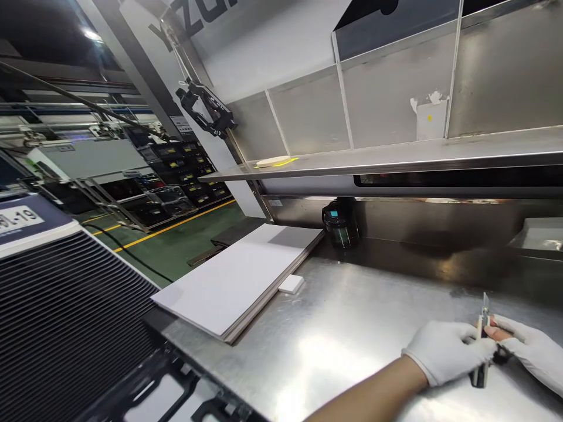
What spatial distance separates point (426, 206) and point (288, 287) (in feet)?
1.710

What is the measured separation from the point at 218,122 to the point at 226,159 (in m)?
0.182

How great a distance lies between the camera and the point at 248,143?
69.8 centimetres

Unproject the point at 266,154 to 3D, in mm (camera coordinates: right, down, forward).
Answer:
(-47, -255, 681)

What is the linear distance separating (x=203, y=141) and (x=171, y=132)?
413.3cm

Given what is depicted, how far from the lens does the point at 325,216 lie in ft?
2.000

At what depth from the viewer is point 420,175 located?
2.752ft

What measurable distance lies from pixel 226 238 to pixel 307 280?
65.05 inches

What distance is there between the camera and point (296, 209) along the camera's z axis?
80.3 centimetres

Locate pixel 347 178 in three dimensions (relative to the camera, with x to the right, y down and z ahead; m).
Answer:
(0.220, -0.145, 0.605)

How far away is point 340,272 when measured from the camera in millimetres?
555

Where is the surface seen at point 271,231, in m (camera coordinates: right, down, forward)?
(-0.036, 0.115, 0.858)

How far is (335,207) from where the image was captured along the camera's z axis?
0.592m

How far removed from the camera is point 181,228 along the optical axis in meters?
3.977

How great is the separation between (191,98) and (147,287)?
78.6cm

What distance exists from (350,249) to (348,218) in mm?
187

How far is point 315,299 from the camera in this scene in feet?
1.612

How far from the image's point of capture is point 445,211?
18.92 inches
